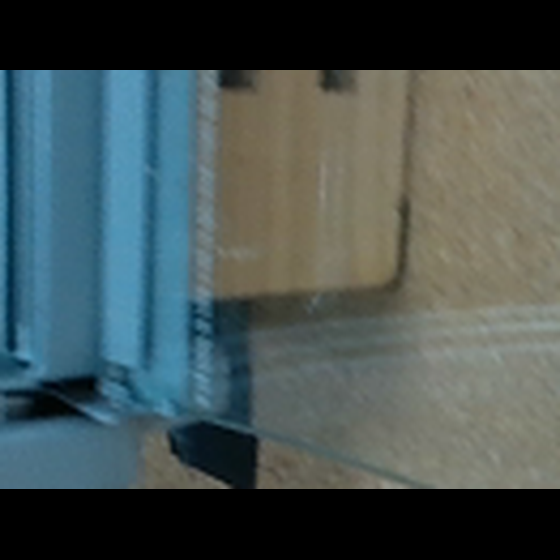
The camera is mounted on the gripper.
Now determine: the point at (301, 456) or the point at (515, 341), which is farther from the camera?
The point at (301, 456).
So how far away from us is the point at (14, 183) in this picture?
0.260 meters.
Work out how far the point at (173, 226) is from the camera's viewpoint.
0.245 meters.
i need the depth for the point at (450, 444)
0.282 meters.
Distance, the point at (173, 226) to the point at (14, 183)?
0.036 meters.
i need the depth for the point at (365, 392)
0.309 meters.
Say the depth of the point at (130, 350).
0.253 meters.
